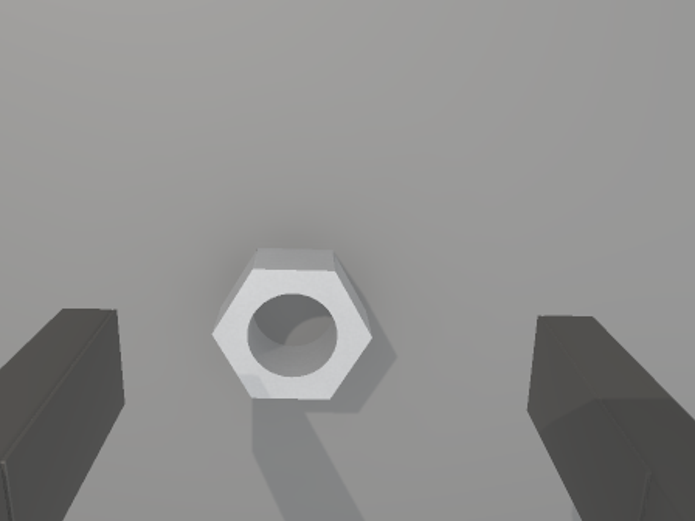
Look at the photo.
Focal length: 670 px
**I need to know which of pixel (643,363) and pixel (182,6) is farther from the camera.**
Pixel (643,363).

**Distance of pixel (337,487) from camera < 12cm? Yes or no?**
No.

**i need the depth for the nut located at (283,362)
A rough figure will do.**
17cm.

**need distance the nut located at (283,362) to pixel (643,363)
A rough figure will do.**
10cm.

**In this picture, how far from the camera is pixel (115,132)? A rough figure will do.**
16cm.

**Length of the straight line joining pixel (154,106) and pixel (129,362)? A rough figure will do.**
7cm.

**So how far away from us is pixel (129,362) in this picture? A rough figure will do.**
17cm.

